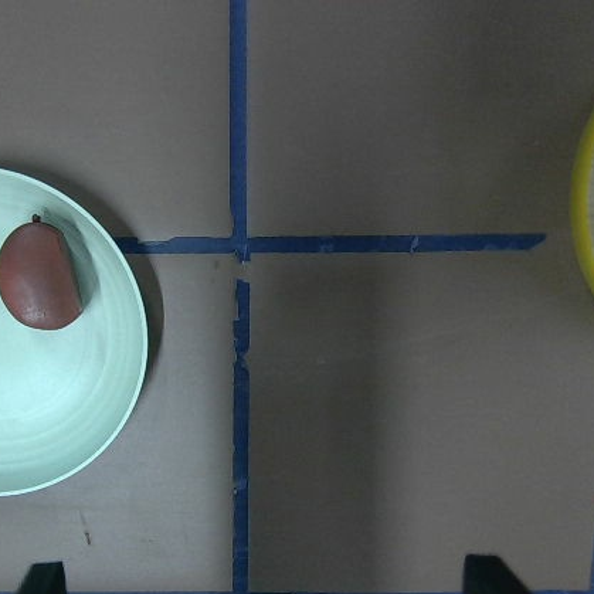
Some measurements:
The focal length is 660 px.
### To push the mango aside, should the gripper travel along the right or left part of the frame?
left

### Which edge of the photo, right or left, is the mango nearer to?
left

